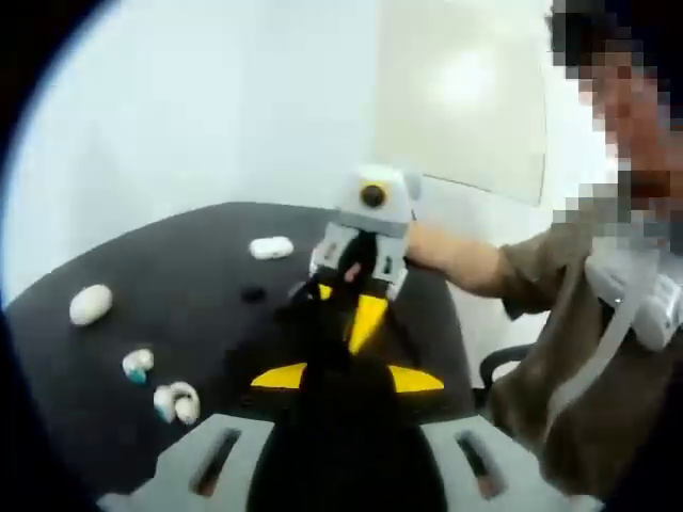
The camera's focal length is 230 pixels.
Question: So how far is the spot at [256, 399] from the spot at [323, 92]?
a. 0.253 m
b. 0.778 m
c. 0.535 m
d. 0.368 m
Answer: b.

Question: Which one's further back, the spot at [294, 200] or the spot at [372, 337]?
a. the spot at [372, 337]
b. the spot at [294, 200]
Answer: b.

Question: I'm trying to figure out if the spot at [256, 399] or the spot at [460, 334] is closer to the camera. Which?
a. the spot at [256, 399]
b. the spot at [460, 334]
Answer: a.

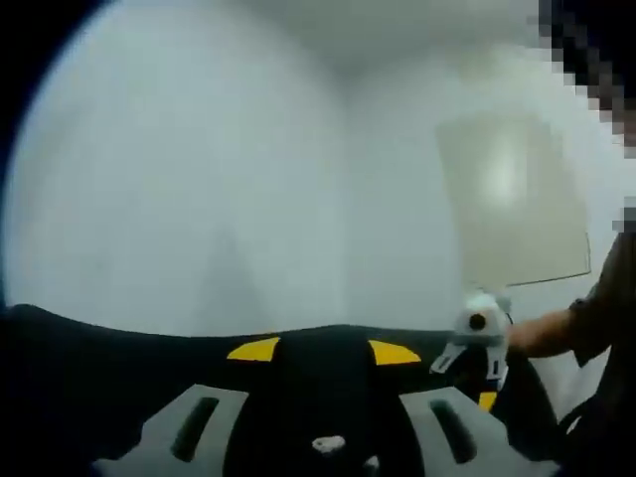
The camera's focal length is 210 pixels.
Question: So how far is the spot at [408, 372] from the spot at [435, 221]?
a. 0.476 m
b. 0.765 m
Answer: b.

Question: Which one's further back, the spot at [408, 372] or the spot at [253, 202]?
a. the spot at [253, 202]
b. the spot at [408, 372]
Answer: a.

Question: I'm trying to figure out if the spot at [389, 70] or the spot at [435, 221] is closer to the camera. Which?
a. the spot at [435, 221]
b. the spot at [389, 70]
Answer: a.

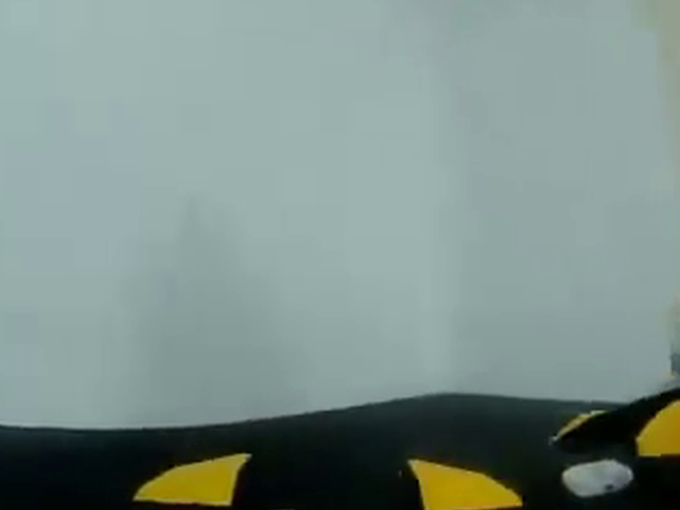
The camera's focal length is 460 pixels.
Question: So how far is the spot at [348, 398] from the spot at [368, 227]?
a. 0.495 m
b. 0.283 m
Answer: b.

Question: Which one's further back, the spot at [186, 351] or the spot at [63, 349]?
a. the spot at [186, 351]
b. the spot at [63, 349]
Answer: a.

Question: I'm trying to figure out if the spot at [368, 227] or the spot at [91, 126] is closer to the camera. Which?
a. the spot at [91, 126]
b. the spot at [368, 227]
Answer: a.

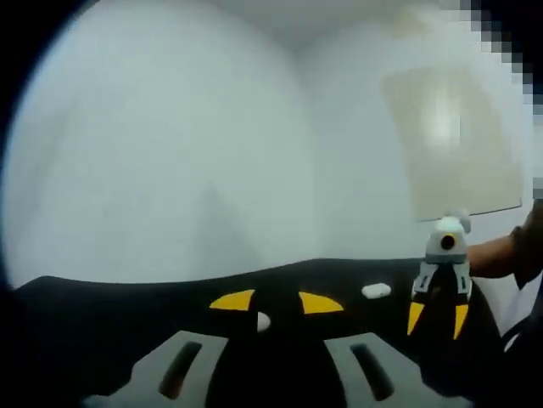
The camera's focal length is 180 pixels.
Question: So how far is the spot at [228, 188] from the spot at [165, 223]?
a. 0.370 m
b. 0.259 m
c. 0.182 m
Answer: b.

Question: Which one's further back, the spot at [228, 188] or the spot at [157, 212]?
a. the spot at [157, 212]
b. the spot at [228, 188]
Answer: b.

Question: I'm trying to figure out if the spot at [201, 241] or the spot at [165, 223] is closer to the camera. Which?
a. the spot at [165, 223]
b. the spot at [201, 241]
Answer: a.

